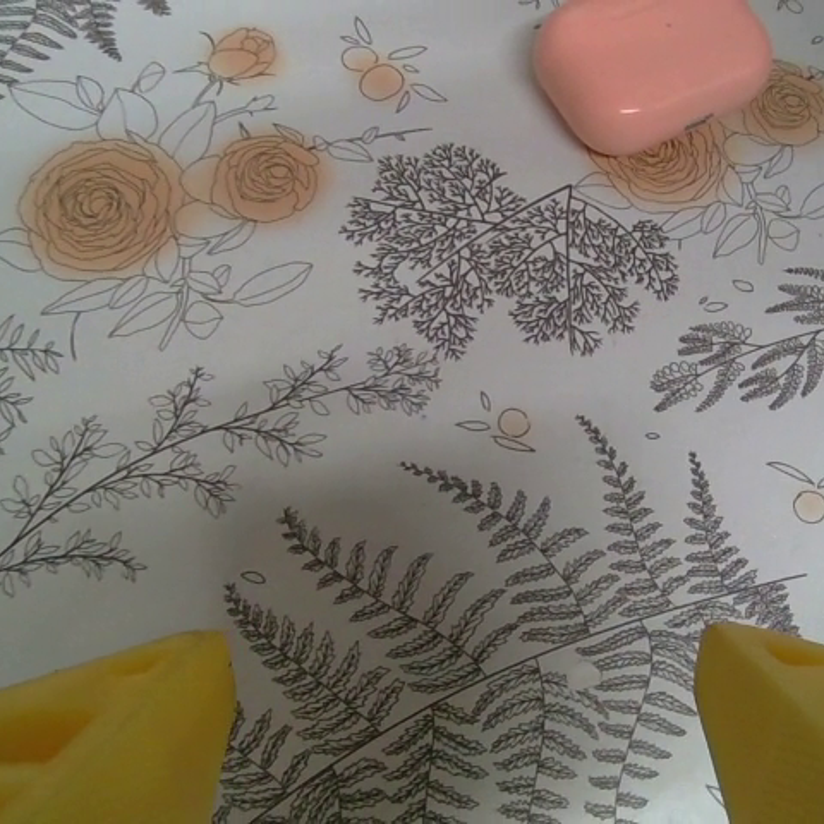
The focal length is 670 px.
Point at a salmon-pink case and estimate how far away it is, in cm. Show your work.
Pixel: (653, 69)
Edge pixels: (538, 78), (768, 78)
Size in pixels = 768 - 538 = 230 px
Actual size ~ 6.1 cm
Distance = focal length * actual size / size in pixels = 670 * 6.1 / 230 = 17.8 cm
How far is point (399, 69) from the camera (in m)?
0.185
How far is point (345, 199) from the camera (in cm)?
17.2
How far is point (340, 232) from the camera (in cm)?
17.0
